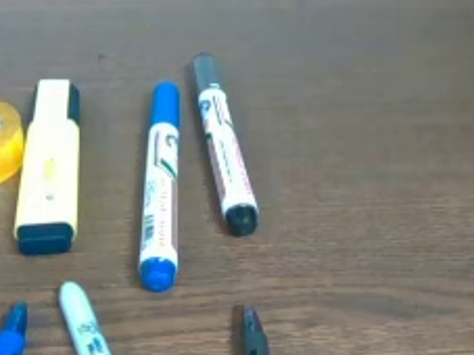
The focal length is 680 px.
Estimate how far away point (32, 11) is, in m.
0.446
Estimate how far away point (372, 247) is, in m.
0.318
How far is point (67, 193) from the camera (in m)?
0.305
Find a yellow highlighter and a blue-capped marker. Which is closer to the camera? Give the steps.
Yellow highlighter: pixel (49, 174), depth ≈ 31.1 cm
Blue-capped marker: pixel (166, 103), depth ≈ 36.0 cm
Compare the depths: 31.1 < 36.0
Closer: yellow highlighter
